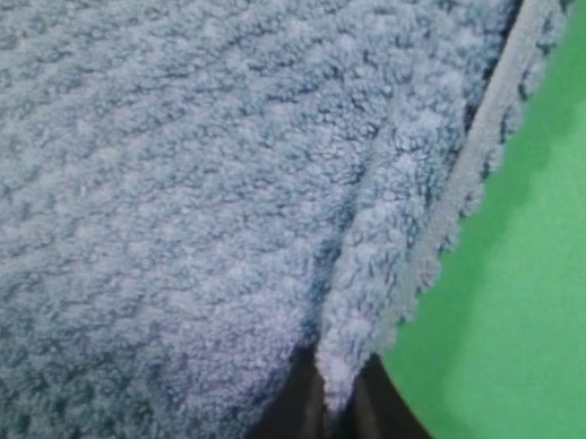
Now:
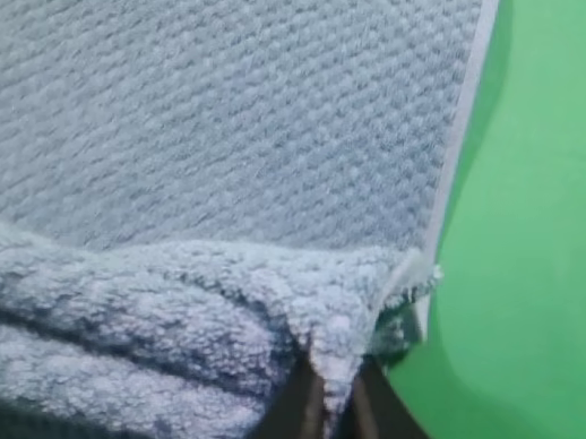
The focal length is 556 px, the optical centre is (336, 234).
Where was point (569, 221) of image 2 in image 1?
out of view
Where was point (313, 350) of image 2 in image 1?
moved
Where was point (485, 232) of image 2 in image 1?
out of view
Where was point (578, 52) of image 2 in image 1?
out of view
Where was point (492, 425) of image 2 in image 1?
out of view
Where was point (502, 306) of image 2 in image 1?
out of view
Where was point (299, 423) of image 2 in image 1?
on the gripper
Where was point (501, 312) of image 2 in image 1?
out of view
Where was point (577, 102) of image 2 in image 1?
out of view
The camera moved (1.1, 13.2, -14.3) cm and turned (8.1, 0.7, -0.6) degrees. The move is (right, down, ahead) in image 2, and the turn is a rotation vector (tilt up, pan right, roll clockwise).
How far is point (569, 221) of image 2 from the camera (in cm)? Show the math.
Same point in image 1: out of view, so can't triangulate
Estimated depth ≈ 25.3 cm
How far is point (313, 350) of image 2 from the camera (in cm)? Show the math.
Same point in image 1: it moved, so can't triangulate
Estimated depth ≈ 11.6 cm
